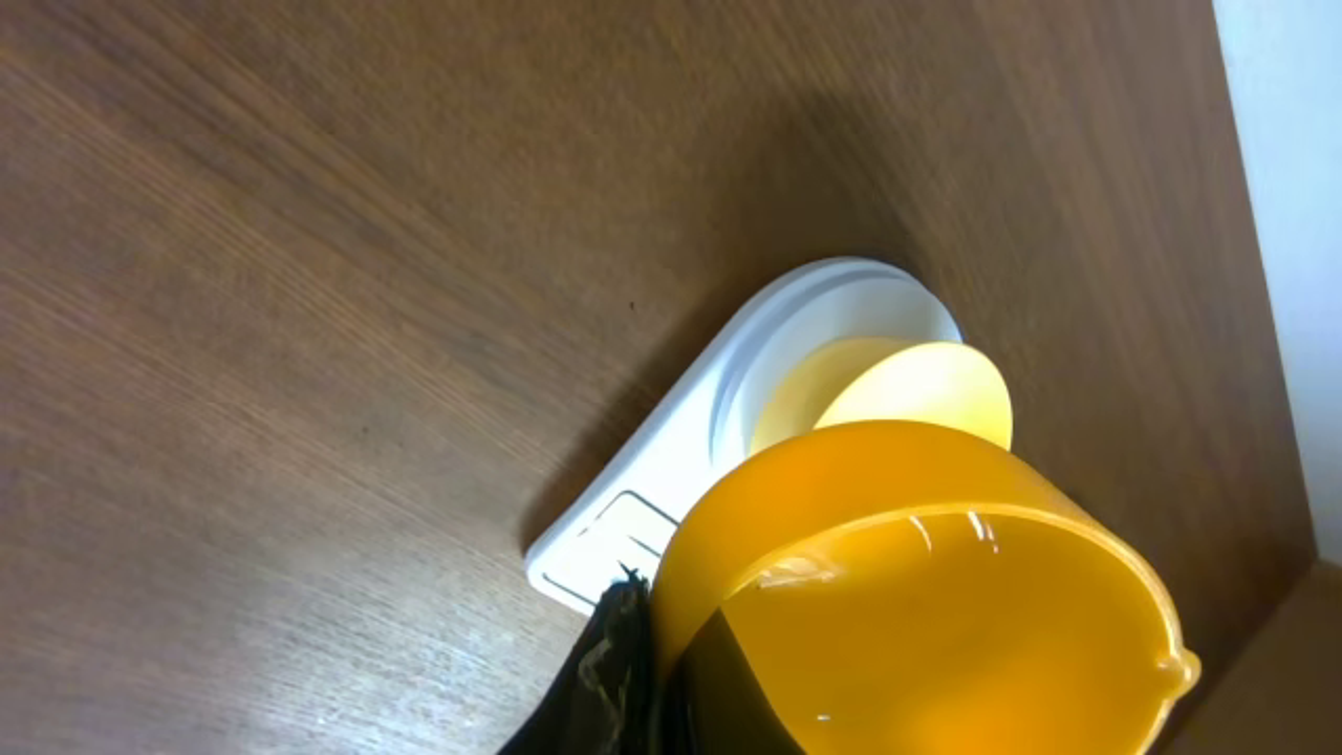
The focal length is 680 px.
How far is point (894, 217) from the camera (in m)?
0.339
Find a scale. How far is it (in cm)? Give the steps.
Location: (846, 296)
Edge pixels: (527, 571), (909, 277)
Size in the image = √((909 − 527)² + (571 − 277)²) = 482 px
True size ≈ 21.5 cm
Depth = focal length × true size / size in the image = 680 × 21.5 / 482 = 30.3 cm
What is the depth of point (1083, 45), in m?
0.360
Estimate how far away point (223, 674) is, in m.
0.267
